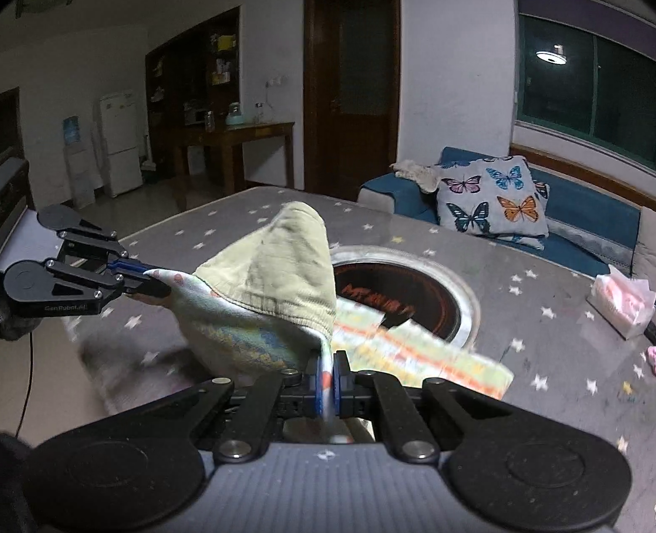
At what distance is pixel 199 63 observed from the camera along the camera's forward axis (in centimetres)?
321.2

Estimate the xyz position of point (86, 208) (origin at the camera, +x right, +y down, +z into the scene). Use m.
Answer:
(-3.545, -0.906, 3.504)

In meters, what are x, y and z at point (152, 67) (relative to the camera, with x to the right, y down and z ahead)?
(-2.741, -3.182, 3.570)

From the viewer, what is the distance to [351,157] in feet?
8.351

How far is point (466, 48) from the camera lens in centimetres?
153.6

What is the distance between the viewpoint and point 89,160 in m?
3.502

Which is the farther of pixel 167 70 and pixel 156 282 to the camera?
pixel 167 70

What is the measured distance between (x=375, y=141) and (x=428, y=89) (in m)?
0.644

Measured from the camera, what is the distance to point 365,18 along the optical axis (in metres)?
1.927

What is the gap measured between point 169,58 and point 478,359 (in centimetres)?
504.7

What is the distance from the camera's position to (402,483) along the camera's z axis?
45 mm

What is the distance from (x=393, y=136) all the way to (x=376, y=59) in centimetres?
70.5

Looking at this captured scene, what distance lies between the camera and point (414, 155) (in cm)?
210.9

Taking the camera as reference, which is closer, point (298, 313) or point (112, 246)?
point (298, 313)

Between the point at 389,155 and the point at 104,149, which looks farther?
the point at 104,149

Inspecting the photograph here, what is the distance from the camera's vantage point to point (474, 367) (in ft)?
1.007

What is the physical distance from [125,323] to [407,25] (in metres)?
2.365

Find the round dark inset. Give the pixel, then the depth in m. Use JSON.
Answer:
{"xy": [415, 294], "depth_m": 0.464}
